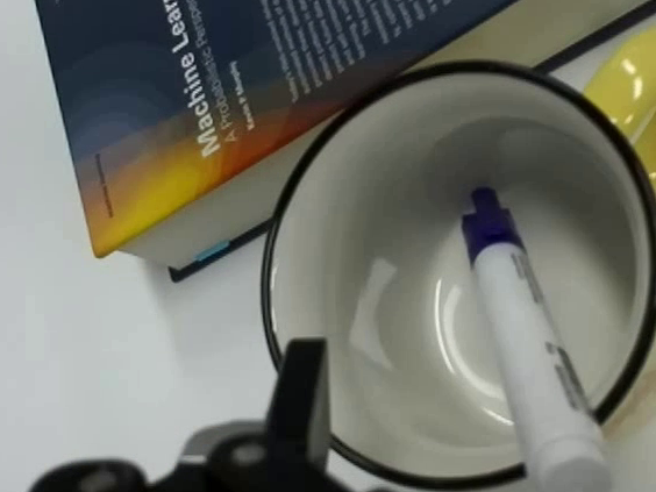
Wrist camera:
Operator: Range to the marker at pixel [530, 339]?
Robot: About 179 millimetres
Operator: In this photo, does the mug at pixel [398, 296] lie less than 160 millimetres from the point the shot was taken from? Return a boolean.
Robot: False
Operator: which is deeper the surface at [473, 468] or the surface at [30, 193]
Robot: The surface at [30, 193]
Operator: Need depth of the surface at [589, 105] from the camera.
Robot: About 176 millimetres
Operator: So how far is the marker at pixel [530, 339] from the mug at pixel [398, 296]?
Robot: About 74 millimetres
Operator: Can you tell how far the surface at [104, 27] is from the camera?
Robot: About 324 millimetres
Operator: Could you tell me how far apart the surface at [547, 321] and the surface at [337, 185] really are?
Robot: About 64 millimetres
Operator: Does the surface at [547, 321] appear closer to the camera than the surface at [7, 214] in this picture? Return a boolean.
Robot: True
